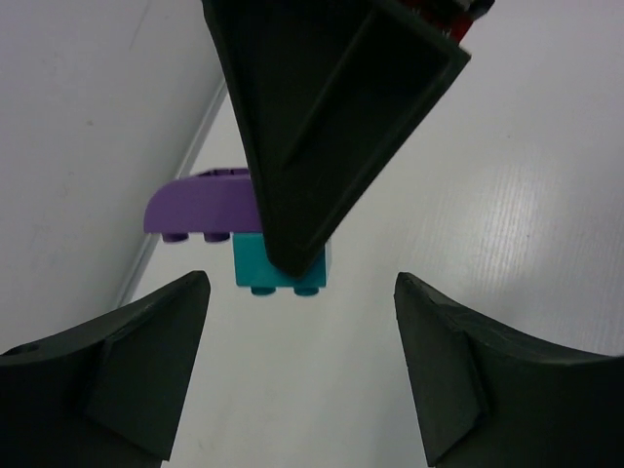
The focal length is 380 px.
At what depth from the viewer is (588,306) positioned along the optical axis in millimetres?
329

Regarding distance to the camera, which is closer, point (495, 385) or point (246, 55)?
point (495, 385)

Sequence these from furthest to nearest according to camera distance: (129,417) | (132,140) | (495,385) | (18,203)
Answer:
1. (132,140)
2. (18,203)
3. (129,417)
4. (495,385)

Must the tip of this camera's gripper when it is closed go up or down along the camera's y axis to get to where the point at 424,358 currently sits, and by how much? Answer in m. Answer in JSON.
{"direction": "down", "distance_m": 0.018}

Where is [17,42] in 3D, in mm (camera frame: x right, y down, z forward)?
(-360, -238, 456)

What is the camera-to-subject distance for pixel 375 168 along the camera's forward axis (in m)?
0.104

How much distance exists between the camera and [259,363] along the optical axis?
1.445ft

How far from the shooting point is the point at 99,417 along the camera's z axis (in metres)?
0.077

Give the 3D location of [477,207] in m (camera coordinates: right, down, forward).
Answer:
(0.173, -0.034, 0.403)

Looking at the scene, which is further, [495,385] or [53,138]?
[53,138]

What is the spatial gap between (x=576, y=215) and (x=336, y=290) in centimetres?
25.0

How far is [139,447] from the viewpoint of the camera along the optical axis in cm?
9.5

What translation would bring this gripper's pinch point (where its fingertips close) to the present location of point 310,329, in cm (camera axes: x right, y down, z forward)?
(0.1, 8.5, 28.1)

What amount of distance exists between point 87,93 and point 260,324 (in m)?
0.404

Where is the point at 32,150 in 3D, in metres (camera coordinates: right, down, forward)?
(-0.364, -0.114, 0.486)

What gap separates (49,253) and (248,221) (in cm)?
52.6

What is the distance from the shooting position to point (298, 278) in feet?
0.413

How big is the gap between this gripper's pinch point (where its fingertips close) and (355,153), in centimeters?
6.2

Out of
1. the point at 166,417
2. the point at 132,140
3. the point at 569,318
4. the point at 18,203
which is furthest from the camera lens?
the point at 132,140

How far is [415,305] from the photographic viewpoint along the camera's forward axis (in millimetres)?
119

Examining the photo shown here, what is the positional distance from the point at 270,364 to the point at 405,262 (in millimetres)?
190

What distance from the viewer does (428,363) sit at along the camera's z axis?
107 millimetres

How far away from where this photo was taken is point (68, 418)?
0.222 ft

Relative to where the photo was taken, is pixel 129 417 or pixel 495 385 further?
pixel 129 417

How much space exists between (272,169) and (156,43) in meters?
0.612

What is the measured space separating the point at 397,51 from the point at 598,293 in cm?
34.2

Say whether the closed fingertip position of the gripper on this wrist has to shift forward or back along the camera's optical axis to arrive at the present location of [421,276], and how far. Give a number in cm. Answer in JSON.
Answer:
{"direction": "forward", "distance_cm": 25.1}
